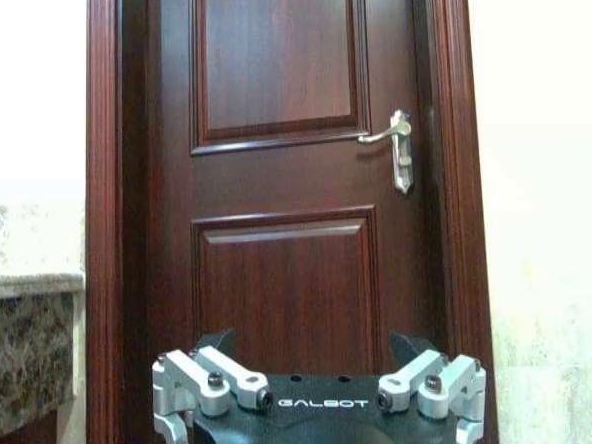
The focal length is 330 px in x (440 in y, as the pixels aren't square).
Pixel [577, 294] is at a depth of 61.6 centimeters.
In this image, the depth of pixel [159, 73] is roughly 84.6 centimeters.
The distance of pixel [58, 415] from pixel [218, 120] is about 61.2 centimeters.
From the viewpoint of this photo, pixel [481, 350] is 60.4 centimeters away.
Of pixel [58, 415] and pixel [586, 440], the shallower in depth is pixel [586, 440].
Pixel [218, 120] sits 82.4 centimeters from the camera.
